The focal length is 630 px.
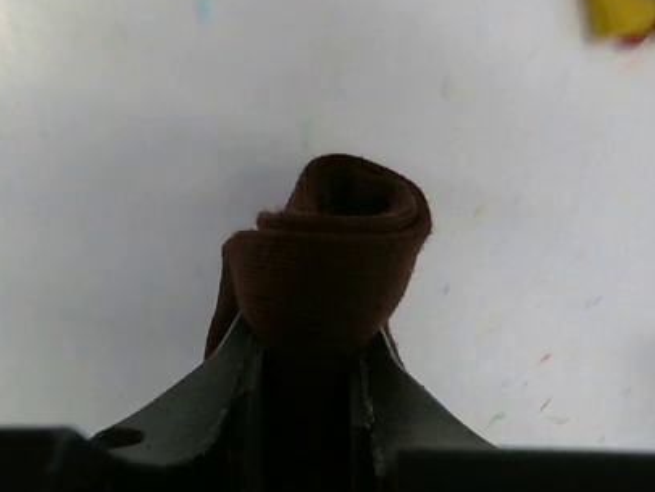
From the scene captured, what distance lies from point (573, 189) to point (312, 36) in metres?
0.151

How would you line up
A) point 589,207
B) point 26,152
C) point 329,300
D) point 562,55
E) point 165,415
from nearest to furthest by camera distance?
1. point 165,415
2. point 329,300
3. point 26,152
4. point 562,55
5. point 589,207

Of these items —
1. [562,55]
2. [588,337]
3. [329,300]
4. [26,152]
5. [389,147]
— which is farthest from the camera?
[588,337]

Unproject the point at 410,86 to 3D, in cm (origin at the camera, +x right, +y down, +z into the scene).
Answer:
(3.3, -6.4, 25.3)

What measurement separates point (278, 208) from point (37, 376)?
103 mm

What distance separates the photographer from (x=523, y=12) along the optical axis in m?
0.268

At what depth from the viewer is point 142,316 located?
9.01 inches

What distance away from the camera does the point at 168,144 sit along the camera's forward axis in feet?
0.719

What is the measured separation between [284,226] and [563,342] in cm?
25.9

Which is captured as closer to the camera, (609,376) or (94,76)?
(94,76)

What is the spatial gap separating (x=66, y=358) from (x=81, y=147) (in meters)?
0.073

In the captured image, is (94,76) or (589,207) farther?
(589,207)

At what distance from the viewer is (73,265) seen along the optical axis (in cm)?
21.5

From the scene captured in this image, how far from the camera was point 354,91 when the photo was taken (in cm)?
24.4

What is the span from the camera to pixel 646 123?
1.026 ft

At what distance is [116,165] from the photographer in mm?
214

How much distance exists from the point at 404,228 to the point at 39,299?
0.151m

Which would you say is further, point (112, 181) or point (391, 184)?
point (112, 181)

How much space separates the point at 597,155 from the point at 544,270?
0.062 meters

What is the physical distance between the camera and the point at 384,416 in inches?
3.30

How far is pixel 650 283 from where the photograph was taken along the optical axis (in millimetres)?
340

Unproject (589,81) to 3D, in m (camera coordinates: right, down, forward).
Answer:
(0.123, -0.077, 0.291)

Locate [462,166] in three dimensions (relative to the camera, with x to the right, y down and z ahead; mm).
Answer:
(58, -34, 272)
